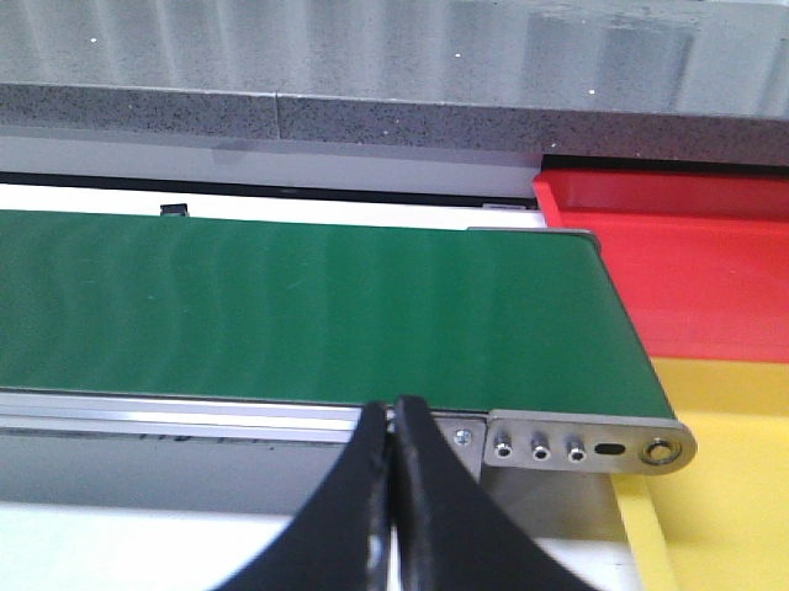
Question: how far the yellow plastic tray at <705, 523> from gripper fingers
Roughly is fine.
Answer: 23 cm

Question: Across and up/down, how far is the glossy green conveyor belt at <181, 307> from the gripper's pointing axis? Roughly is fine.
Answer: 10 cm left / 4 cm down

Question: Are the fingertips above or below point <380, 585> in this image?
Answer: above

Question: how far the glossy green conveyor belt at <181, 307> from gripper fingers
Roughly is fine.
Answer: 21 cm

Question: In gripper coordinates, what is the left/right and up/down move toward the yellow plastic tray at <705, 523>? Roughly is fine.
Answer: 14 cm right / 13 cm down

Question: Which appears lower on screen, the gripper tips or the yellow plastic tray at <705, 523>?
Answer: the yellow plastic tray at <705, 523>

